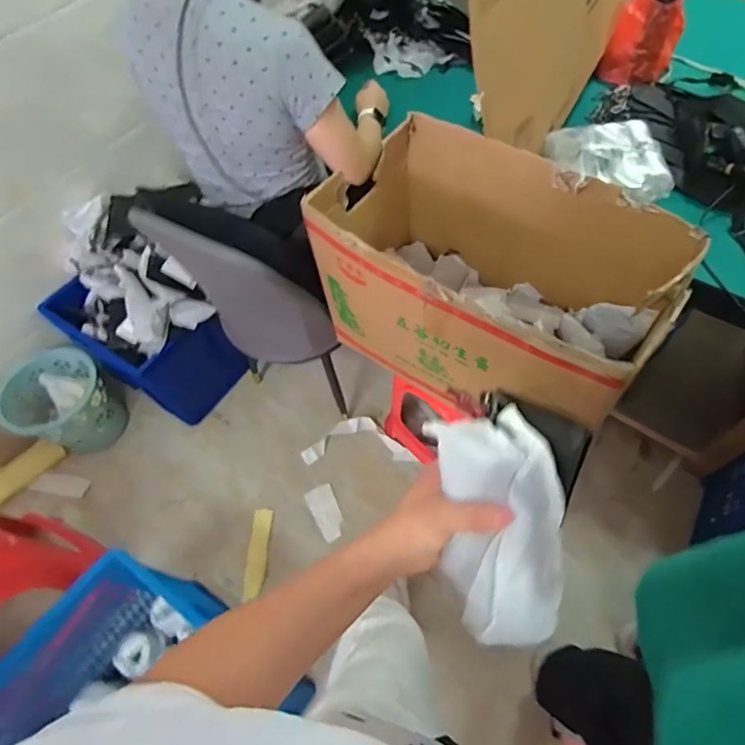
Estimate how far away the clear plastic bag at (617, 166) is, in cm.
104.9
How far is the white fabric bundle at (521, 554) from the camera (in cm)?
38.0
